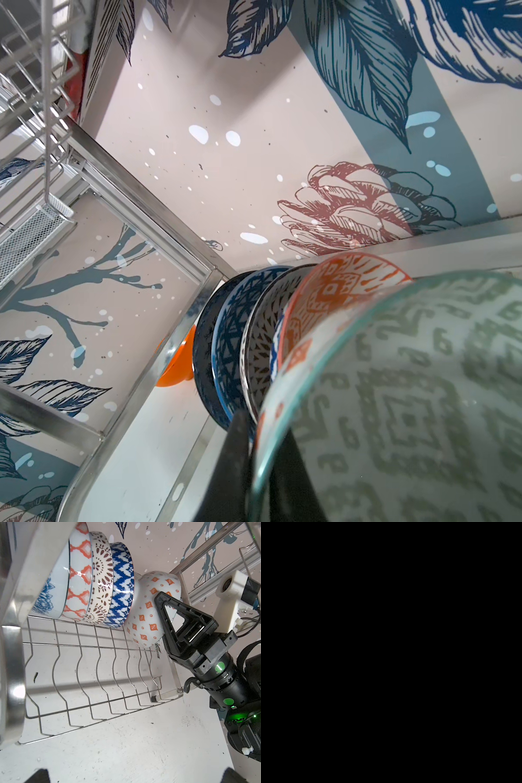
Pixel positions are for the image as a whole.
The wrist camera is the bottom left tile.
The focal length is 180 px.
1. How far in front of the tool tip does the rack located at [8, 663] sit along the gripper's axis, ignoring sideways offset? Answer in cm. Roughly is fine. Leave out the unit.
4
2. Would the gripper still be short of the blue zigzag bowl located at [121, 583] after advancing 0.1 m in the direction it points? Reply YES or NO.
YES
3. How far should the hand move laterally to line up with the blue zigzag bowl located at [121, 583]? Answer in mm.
left: 13
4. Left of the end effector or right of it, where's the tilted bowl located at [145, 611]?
right
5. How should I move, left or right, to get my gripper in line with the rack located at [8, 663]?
left
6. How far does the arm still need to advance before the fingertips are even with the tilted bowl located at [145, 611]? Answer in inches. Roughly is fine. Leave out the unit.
8
